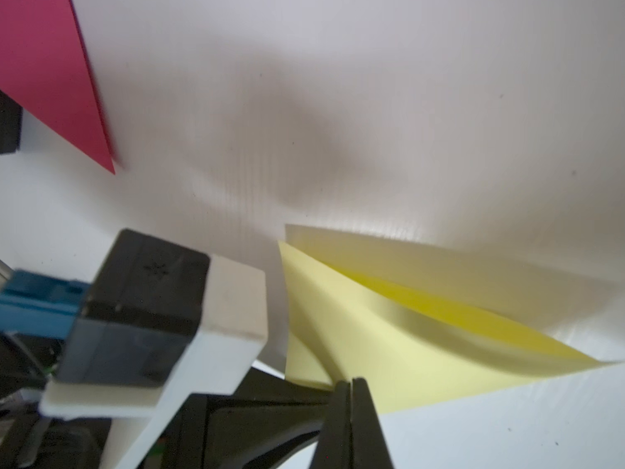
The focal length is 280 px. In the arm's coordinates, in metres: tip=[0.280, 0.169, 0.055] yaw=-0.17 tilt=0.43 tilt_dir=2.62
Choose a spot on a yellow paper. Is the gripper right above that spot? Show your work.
Yellow paper: pixel (431, 349)
Where the gripper would land: (386, 321)
Offset right in the picture: about 0.022 m
Offset up in the picture: about -0.008 m
Picture right, in the arm's axes = (cos(yaw), sin(yaw)) = (cos(-0.17), sin(-0.17)) = (0.986, -0.169)
Picture up, in the arm's axes = (-sin(yaw), cos(yaw)) = (0.169, 0.986)
Move = offset right * picture right + offset up * picture up = 0.022 * (0.986, -0.169) + (-0.008) * (0.169, 0.986) = (0.020, -0.012) m
Target = tip + move = (0.280, 0.169) + (0.020, -0.012) = (0.300, 0.157) m
Length of the move = sqrt(0.020^2 + (-0.012)^2) = 0.023 m
Lined up (within 0.02 m)? 0.023 >= 0.02, so no
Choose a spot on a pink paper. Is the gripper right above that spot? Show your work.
Pink paper: pixel (25, 50)
Where the gripper would land: (386, 321)
Offset right in the picture: about -0.258 m
Offset up in the picture: about 0.130 m
Picture right, in the arm's axes = (cos(yaw), sin(yaw)) = (cos(-0.17), sin(-0.17)) = (0.986, -0.169)
Picture up, in the arm's axes = (-sin(yaw), cos(yaw)) = (0.169, 0.986)
Move = offset right * picture right + offset up * picture up = -0.258 * (0.986, -0.169) + 0.130 * (0.169, 0.986) = (-0.232, 0.172) m
Target = tip + move = (0.280, 0.169) + (-0.232, 0.172) = (0.048, 0.341) m
Length of the move = sqrt((-0.232)^2 + 0.172^2) = 0.289 m
Lined up (within 0.02 m)? 0.289 >= 0.02, so no
